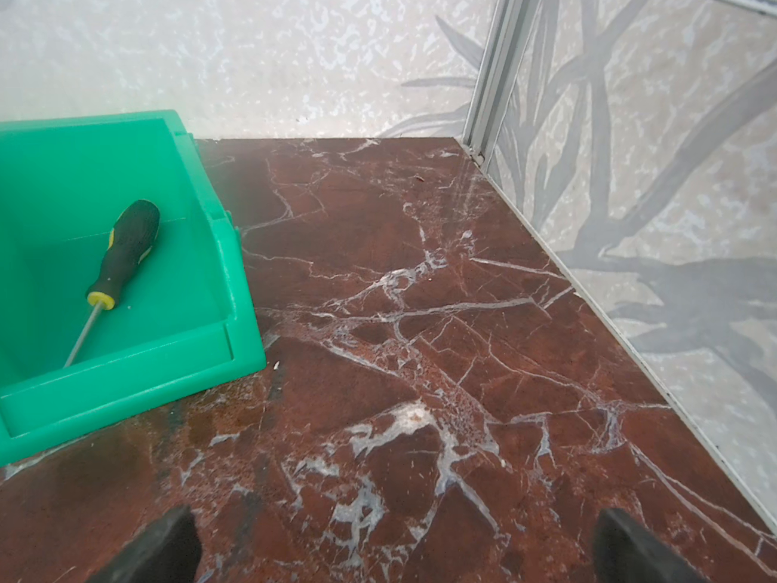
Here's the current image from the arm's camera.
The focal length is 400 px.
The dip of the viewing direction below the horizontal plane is 44°.
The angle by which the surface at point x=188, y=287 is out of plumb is 88°.
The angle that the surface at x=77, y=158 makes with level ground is 90°.
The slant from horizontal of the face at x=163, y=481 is 0°.
